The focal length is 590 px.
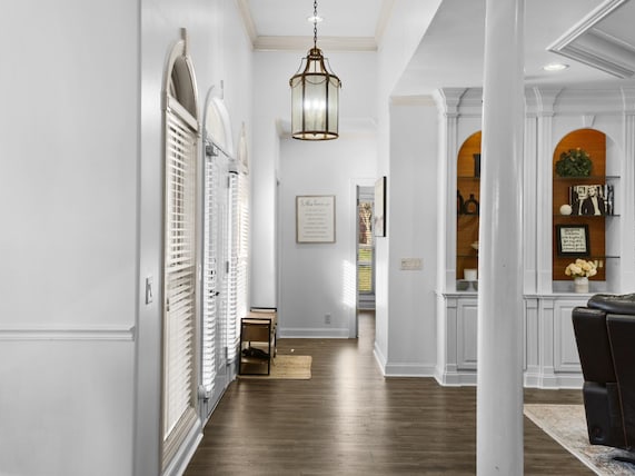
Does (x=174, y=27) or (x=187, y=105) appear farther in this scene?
(x=187, y=105)

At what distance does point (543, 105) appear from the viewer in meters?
5.40

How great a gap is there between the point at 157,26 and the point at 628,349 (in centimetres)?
300

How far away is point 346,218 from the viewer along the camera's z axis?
26.9 ft

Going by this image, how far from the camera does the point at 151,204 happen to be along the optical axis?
267 cm

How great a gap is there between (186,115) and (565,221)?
3.81m

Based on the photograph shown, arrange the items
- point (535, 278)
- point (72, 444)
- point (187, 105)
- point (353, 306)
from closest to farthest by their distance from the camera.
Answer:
point (72, 444)
point (187, 105)
point (535, 278)
point (353, 306)

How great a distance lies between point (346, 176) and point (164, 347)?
560 cm

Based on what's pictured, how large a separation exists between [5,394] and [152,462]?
732 mm

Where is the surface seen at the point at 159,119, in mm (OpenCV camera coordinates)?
(-749, -562, 2808)

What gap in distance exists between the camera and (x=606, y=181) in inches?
218

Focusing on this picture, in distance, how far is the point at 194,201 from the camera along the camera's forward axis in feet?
12.3

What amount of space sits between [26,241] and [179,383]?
136 cm

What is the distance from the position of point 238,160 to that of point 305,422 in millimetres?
2597

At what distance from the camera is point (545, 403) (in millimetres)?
4847

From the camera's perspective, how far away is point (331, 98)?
4909 mm

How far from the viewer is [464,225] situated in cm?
570

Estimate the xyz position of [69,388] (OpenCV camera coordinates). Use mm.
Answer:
(-1025, 623, 2448)

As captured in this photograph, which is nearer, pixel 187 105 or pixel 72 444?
pixel 72 444

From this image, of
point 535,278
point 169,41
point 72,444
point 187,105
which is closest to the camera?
point 72,444

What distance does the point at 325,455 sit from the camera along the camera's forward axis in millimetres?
3580

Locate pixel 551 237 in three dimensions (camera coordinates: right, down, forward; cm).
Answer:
(215, -1, 542)

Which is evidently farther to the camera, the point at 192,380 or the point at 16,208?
the point at 192,380
